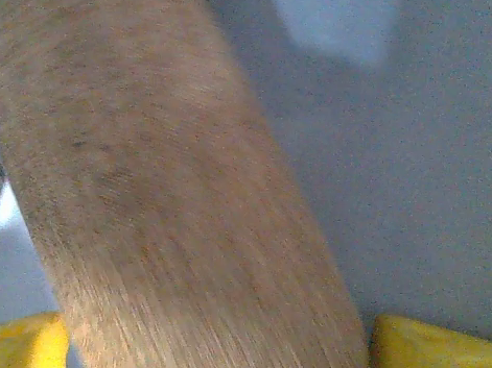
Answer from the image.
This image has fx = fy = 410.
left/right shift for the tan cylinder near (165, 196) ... 1.1 cm to the left
